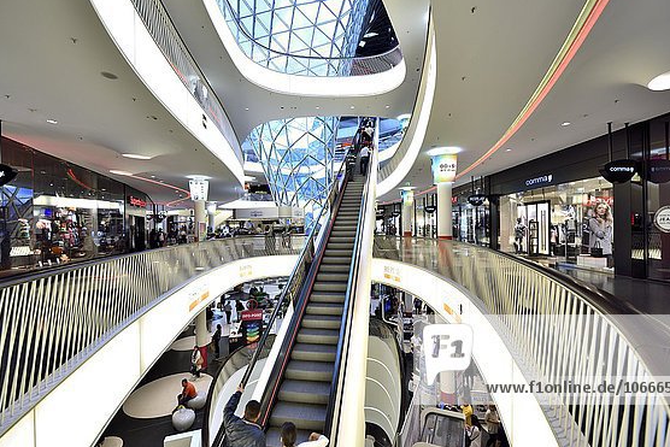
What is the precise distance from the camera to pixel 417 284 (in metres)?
13.2

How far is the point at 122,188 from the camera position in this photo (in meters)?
20.3

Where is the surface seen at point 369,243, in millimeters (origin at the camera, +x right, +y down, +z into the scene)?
(1088, 649, 11229)

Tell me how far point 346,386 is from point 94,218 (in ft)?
52.5

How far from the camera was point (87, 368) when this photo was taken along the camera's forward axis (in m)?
5.23

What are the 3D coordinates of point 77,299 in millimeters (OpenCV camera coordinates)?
(-3879, 1148, 5436)

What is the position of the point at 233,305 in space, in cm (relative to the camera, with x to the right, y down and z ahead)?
(-950, 768, 3348)

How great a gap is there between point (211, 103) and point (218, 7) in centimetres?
376

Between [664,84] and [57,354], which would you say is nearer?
[57,354]

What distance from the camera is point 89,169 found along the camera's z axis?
609 inches

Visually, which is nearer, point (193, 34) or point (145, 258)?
point (145, 258)

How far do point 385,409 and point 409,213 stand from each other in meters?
14.5

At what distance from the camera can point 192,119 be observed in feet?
30.1

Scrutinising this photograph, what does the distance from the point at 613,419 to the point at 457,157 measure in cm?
1189

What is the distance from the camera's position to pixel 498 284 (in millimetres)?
6651

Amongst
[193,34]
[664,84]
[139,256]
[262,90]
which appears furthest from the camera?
[262,90]

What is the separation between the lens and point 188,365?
19.0m

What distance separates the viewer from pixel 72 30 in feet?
15.1

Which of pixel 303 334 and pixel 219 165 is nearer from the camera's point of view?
pixel 303 334

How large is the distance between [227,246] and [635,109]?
14.5 metres

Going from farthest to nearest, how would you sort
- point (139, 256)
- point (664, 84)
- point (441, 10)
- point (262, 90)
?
point (262, 90)
point (139, 256)
point (664, 84)
point (441, 10)

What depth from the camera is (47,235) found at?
12449 millimetres

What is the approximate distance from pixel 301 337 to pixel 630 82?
766 centimetres
